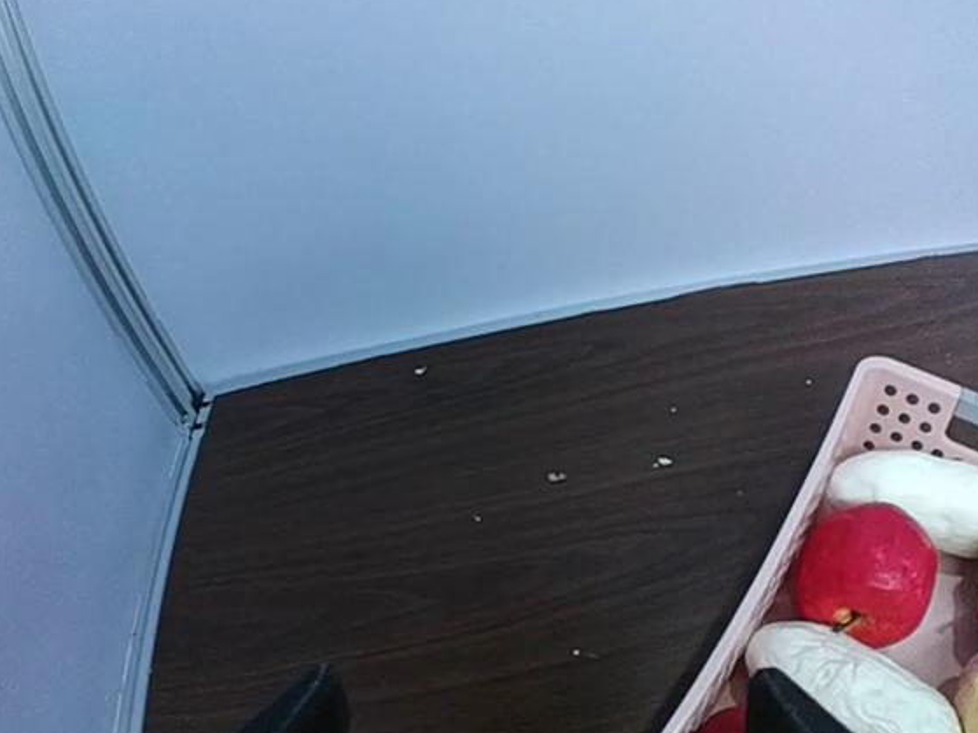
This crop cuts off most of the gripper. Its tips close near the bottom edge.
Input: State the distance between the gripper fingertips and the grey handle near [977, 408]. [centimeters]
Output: 31.1 cm.
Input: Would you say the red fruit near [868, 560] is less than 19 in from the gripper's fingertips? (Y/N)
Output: Y.
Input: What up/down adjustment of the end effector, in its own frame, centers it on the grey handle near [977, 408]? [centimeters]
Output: 3.1 cm down.
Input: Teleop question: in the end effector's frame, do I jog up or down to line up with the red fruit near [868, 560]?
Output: Down.
